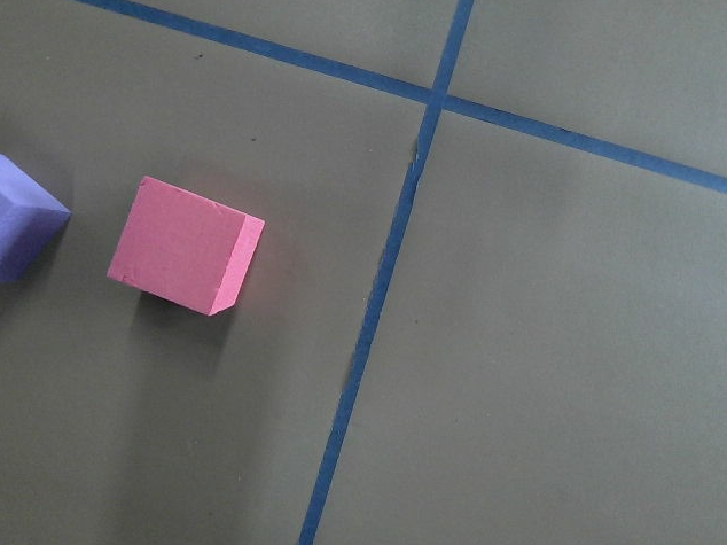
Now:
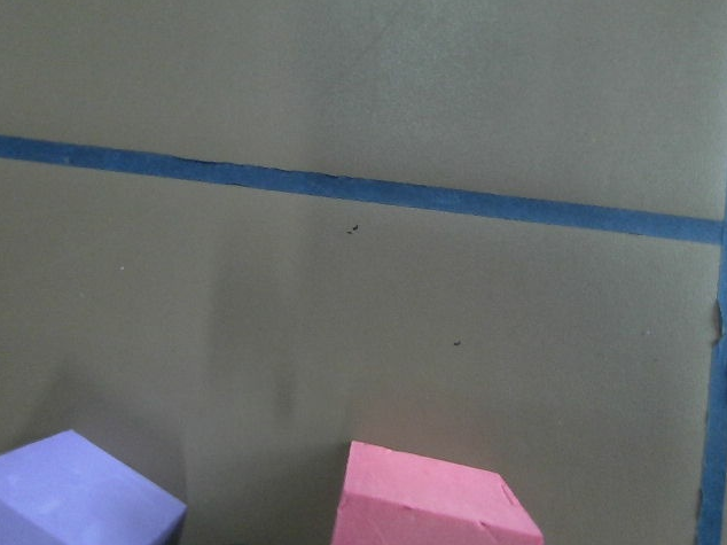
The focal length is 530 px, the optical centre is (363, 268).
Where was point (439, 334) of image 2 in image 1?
[243, 131]
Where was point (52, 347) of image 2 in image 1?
out of view
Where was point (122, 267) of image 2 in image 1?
[47, 57]
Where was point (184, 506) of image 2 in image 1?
[67, 211]
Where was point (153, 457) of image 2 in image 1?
[53, 180]
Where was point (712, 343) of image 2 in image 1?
[408, 164]
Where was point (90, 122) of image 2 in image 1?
out of view
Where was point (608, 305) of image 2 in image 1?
[349, 130]
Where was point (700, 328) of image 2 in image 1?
[403, 153]
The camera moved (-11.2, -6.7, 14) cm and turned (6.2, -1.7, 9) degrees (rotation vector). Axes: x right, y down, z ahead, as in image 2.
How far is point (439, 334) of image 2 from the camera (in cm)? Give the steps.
In image 1: (243, 131)
Lens distortion: small
Without the rotation = (243, 131) rotated by (-6.2, 1.7, -9) degrees = (247, 210)
Parallax in x = 247 − 439 = -192 px
Pixels from centre = 247 − 363 = -116 px
Depth = (focal length × move right − pixels from centre × move ahead) ÷ parallax = (530 × (-11.2) − (-116) × 14) ÷ (-192) = (-5936 − (-1624)) ÷ (-192) = -4312 ÷ (-192) = 22.5 cm
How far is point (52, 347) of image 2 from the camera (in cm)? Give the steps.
In image 1: out of view, so can't triangulate
Estimated depth ≈ 22.6 cm
